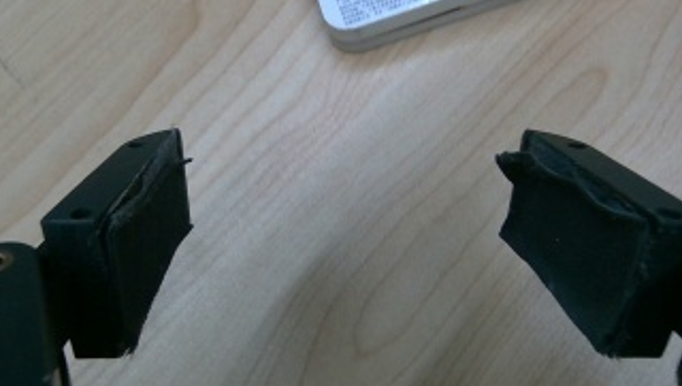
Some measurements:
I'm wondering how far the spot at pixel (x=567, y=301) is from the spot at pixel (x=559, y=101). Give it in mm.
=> roughly 67 millimetres
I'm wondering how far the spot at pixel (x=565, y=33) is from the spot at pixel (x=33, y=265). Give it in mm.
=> roughly 147 millimetres
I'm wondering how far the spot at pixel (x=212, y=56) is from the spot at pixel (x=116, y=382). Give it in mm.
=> roughly 106 millimetres
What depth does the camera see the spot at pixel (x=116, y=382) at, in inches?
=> Roughly 4.9 inches from the viewpoint.
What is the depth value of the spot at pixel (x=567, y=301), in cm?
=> It's roughly 8.8 centimetres from the lens.
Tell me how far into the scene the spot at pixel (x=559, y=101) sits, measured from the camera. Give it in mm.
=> Its depth is about 132 millimetres.
